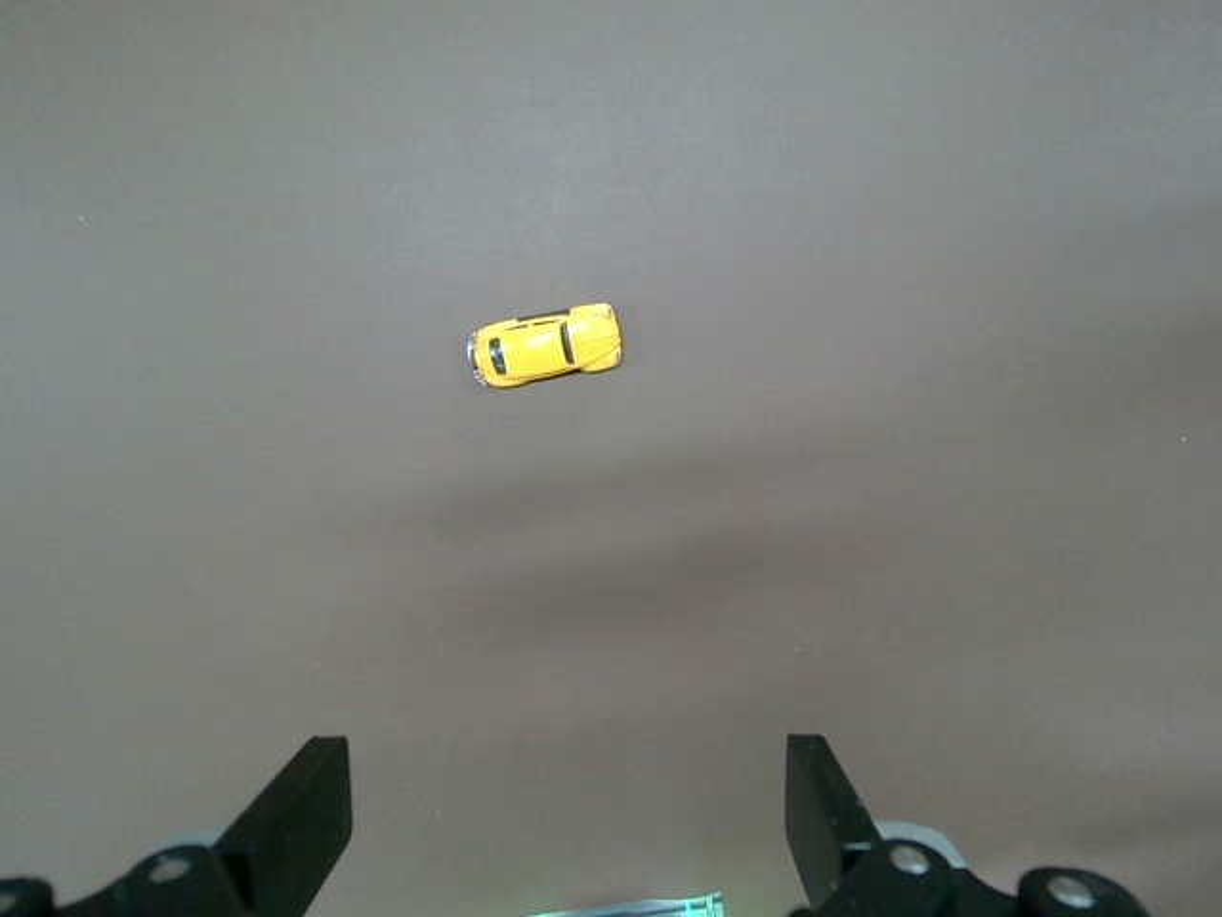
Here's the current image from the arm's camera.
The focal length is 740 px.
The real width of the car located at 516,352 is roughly forty-five millimetres.
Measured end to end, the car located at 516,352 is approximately one hundred eleven millimetres.
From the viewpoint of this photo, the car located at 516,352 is five hundred nineteen millimetres away.
